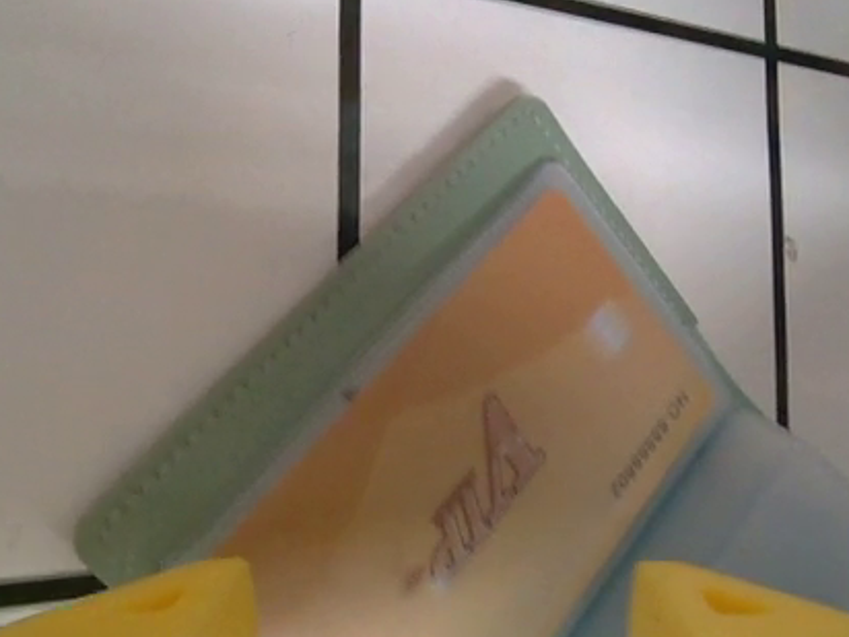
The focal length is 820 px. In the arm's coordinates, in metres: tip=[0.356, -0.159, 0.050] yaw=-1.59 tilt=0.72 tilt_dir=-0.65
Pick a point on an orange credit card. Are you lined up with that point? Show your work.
Orange credit card: pixel (427, 549)
Spot straight below the gripper: (334, 545)
Gap right in the image ≈ 0.016 m
Gap up in the image ≈ -0.002 m
Image right, in the arm's axes = (cos(yaw), sin(yaw)) = (cos(-1.59), sin(-1.59)) = (-0.019, -1.000)
Image up, in the arm's axes = (-sin(yaw), cos(yaw)) = (1.000, -0.019)
Move = gap right × image right + gap up × image up = 0.016 × (-0.019, -1.000) + (-0.002) × (1.000, -0.019) = (-0.002, -0.016) m
New position = tip + move = (0.356, -0.159) + (-0.002, -0.016) = (0.354, -0.175) m
Length of the move = √((-0.002)² + (-0.016)²) = 0.016 m
Lined up (within 0.02 m)? 0.016 < 0.02, so yes
